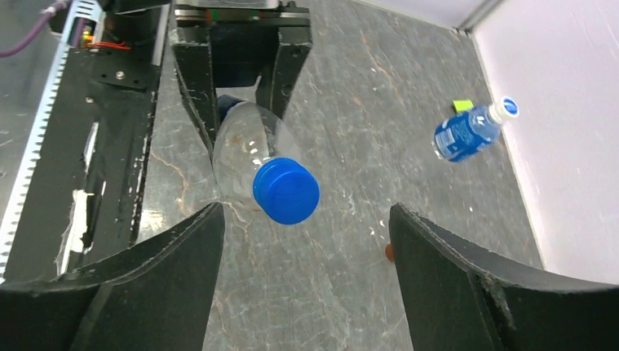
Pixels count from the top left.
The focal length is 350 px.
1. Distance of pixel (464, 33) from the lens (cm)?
90.9 centimeters
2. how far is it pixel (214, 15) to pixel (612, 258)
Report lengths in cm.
72.4 centimeters
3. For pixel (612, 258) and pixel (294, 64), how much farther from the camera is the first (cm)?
36.4 centimeters
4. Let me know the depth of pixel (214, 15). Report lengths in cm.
19.6 centimeters
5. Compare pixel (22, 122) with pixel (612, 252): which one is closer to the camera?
pixel (22, 122)
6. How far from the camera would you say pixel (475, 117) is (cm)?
48.1 centimeters
